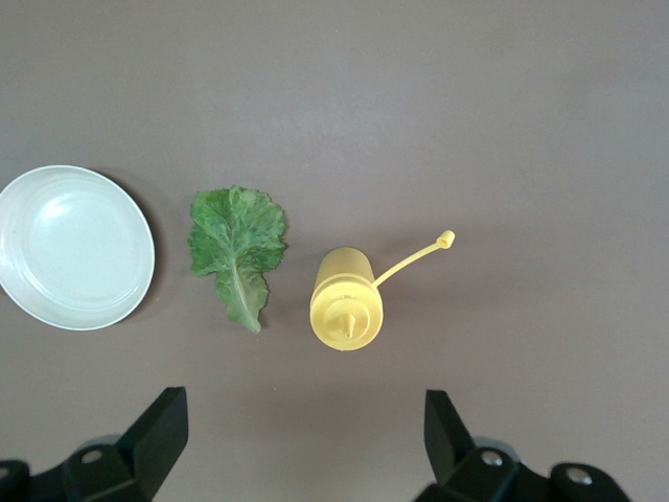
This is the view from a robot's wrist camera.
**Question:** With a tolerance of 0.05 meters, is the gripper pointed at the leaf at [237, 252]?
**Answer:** No

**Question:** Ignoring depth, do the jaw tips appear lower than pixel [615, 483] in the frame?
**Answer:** No

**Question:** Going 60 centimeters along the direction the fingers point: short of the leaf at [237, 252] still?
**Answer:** No

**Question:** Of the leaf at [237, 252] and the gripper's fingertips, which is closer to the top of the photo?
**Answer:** The leaf at [237, 252]

